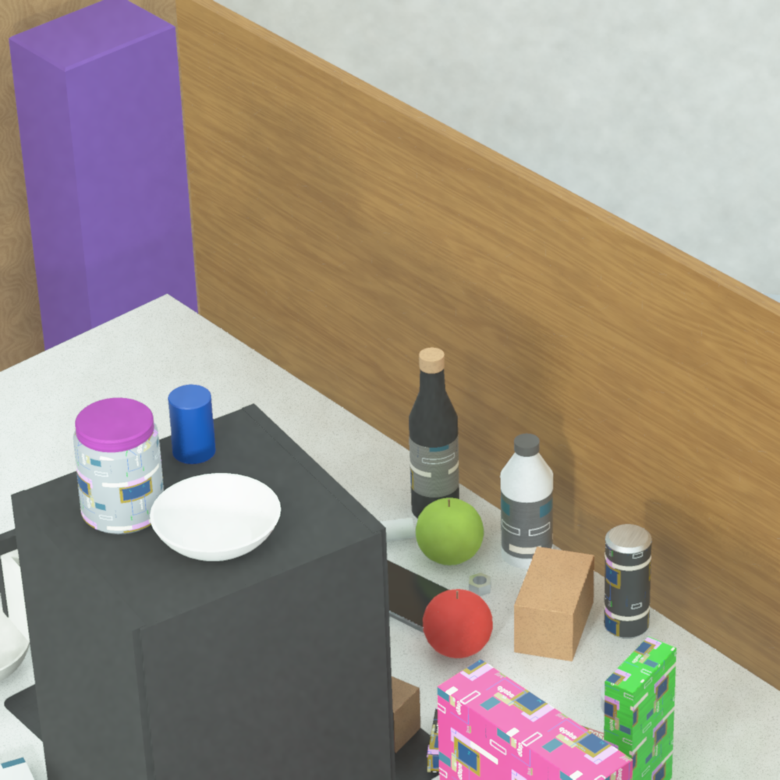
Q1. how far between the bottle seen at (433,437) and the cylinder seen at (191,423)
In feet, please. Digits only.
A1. 2

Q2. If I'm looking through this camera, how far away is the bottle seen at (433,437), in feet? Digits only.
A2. 11

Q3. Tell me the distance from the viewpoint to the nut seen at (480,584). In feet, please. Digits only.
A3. 11

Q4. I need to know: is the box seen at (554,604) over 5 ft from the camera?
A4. Yes

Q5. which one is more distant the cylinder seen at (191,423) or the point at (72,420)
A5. point at (72,420)

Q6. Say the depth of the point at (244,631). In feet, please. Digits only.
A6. 9

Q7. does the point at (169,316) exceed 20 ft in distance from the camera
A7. No

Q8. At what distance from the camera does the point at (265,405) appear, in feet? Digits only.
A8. 12

